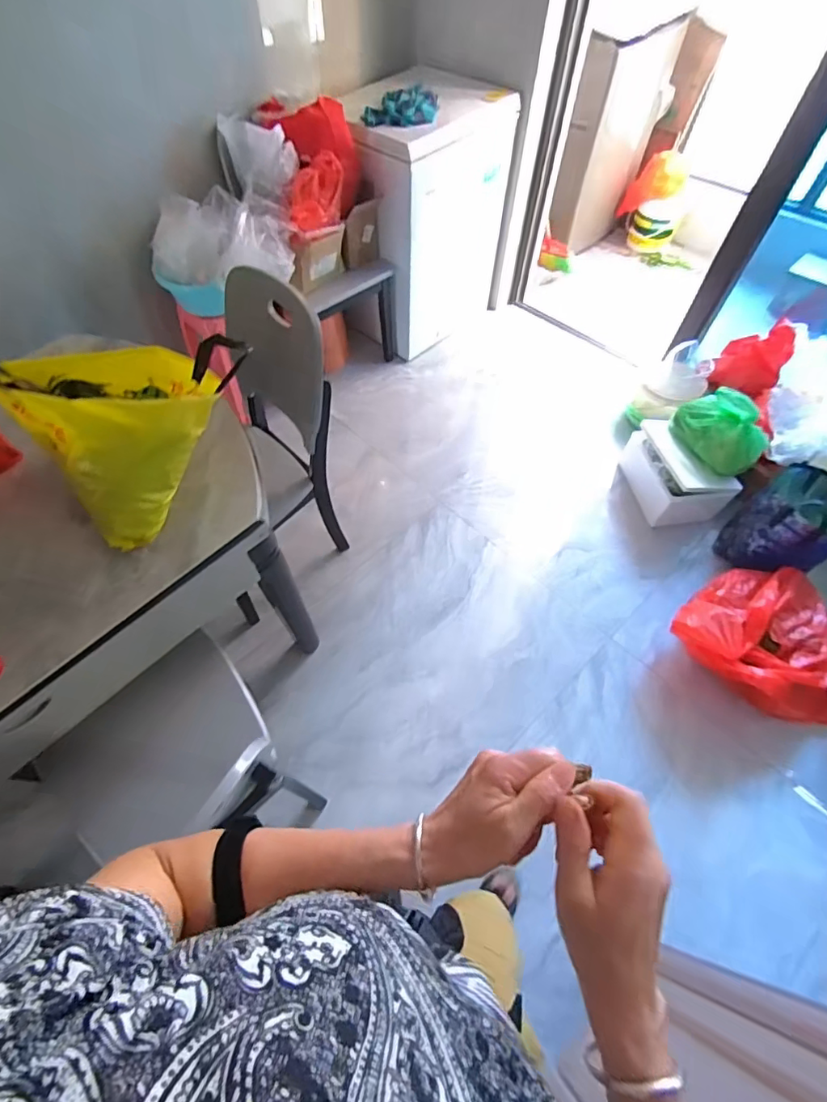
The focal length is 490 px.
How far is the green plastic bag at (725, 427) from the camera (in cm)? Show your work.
Endpoints: (685, 402), (754, 466)
Actual span ≈ 30.6 cm
Span in pixels = √((754 − 685)² + (466 − 402)²) = 94 px
Depth = focal length × actual span / span in pixels = 490 × 30.6 / 94 = 159.5 cm
